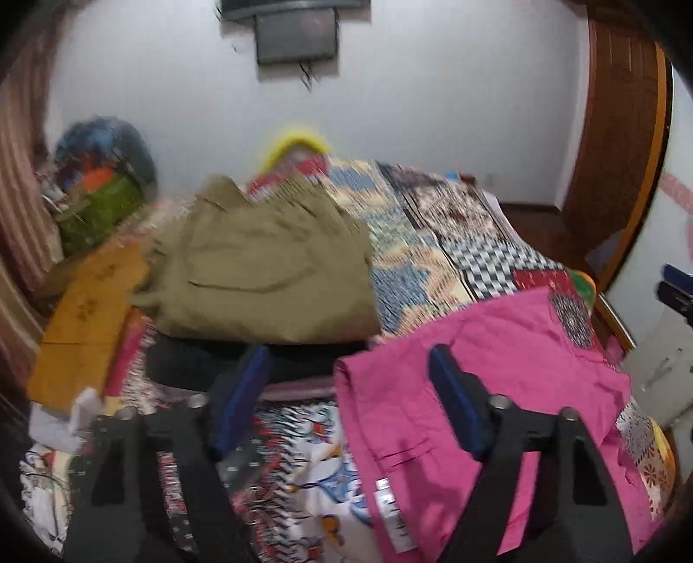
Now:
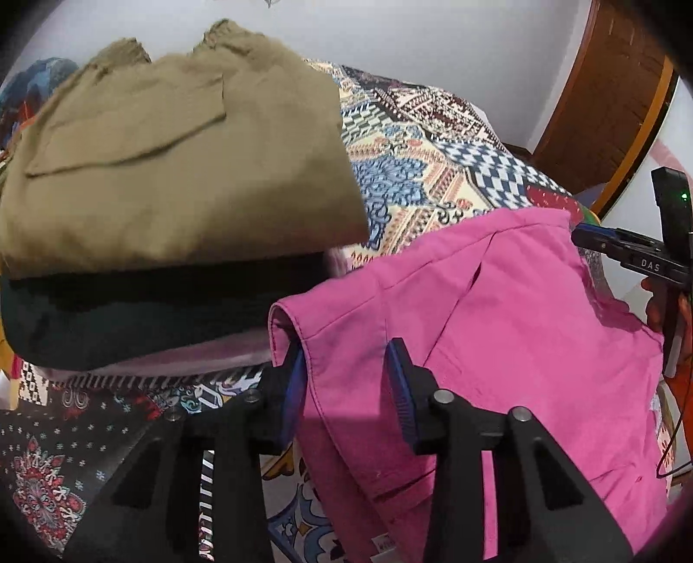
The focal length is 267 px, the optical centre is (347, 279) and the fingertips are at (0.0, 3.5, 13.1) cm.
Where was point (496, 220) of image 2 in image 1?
[469, 312]
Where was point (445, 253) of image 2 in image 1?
[430, 336]
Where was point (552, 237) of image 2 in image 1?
[520, 316]
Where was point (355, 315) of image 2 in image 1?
[378, 368]
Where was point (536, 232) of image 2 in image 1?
[506, 314]
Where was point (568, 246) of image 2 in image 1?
[537, 319]
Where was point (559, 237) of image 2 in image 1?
[528, 314]
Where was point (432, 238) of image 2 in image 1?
[426, 327]
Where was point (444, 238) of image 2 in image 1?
[433, 327]
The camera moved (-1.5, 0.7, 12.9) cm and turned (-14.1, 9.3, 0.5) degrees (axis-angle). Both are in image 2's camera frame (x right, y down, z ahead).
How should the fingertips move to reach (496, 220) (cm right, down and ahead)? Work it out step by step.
Match in image 1: (469, 312)
Lens distortion: too large to triangulate
Estimated depth: about 16.2 cm
Right of the camera: about 10.4 cm
Down from the camera: about -4.1 cm
From the fingertips = (right, down, depth) - fingertips = (10.4, -4.1, 16.2) - (0.0, 3.5, 13.1) = (10.4, -7.6, 3.1) cm
Would closing now pinch that exact spot? no
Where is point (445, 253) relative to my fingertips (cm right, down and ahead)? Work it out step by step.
Match in image 1: (430, 336)
Lens distortion: small
With the camera's turn undone = (430, 336) rotated by (14.1, -9.3, -0.5) degrees = (383, 268)
Shift in x = 383 - 445 = -62 px
Pixels from centre = 383 - 347 = 36 px
Depth = (focal length * move right - pixels from centre * move ahead) / shift = (267 * (-1.5) - 36 * 12.9) / (-62) = (-400.5 - 464.4) / (-62) = -864.9 / (-62) = 13.9 cm
Right of the camera: about 5.4 cm
Down from the camera: about -1.4 cm
From the fingertips = (right, down, depth) - fingertips = (5.4, -1.4, 13.9) - (0.0, 3.5, 13.1) = (5.4, -4.9, 0.8) cm
Would closing now pinch that exact spot? no
